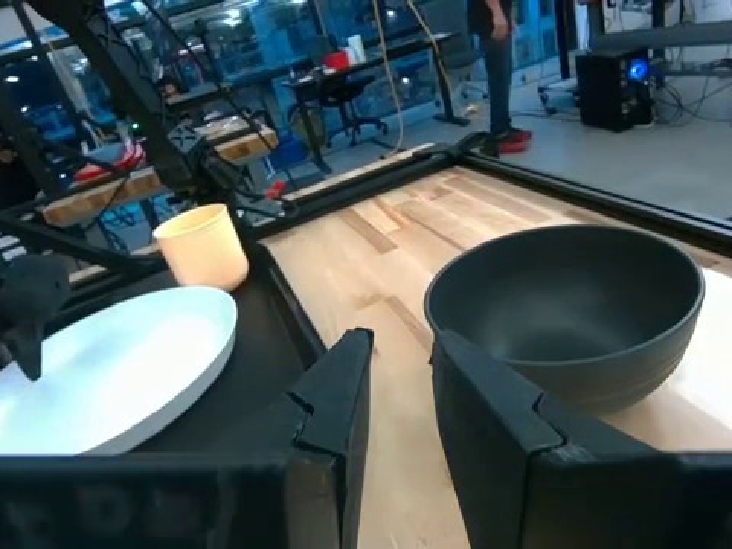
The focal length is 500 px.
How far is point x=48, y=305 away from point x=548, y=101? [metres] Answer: 4.334
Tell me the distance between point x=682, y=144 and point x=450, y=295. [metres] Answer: 3.149
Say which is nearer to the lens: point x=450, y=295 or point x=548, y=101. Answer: point x=450, y=295
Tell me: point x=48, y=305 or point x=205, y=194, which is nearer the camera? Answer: point x=48, y=305
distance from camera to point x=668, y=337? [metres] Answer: 0.230
